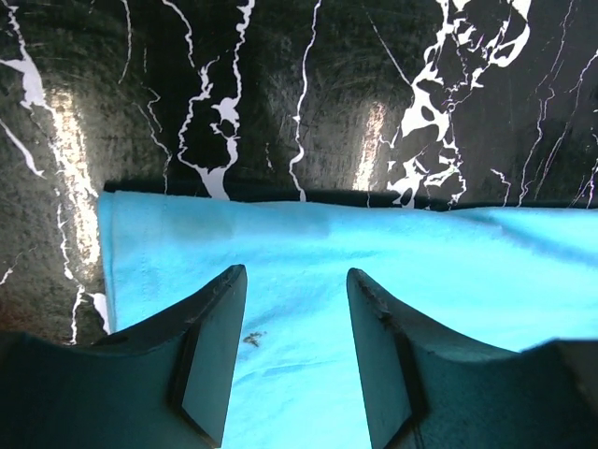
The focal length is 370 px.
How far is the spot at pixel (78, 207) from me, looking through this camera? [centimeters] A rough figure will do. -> 14 centimeters
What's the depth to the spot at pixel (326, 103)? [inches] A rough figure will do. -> 6 inches
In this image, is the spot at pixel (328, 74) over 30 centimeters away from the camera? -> no
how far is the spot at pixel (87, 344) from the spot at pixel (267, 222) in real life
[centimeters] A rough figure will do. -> 11 centimeters
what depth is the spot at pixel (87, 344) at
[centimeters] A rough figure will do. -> 17 centimeters
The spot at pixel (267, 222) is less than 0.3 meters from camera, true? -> yes
